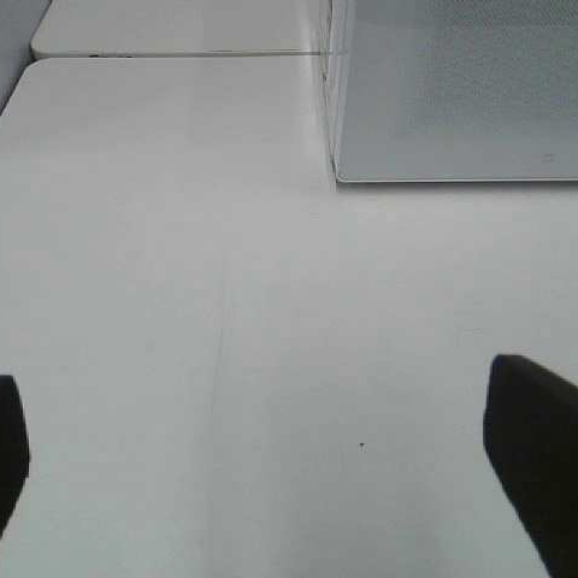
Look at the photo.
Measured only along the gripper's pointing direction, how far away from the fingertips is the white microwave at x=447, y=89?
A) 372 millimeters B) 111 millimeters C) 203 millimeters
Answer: A
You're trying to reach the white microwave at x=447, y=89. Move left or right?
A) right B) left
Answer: A
